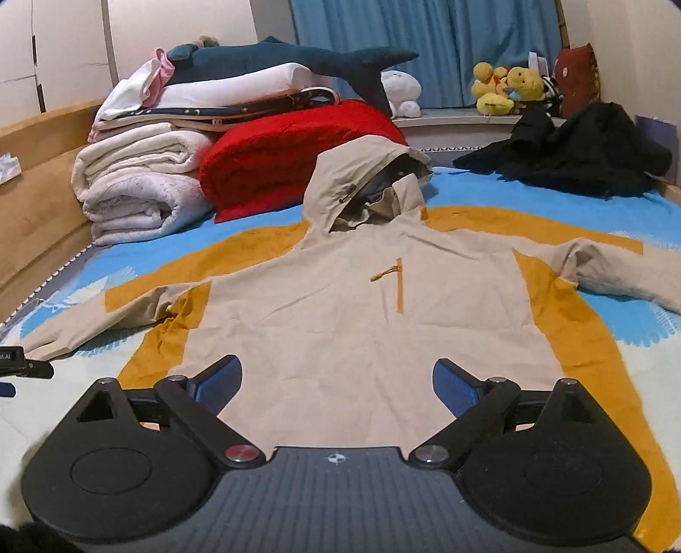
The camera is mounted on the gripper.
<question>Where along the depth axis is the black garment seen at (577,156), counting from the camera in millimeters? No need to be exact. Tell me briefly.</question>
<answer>Somewhere near 688 mm.</answer>
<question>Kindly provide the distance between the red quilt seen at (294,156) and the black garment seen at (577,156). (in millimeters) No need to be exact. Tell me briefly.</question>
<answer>~801 mm</answer>
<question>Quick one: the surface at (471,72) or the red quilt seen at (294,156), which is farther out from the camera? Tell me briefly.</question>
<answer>the surface at (471,72)</answer>
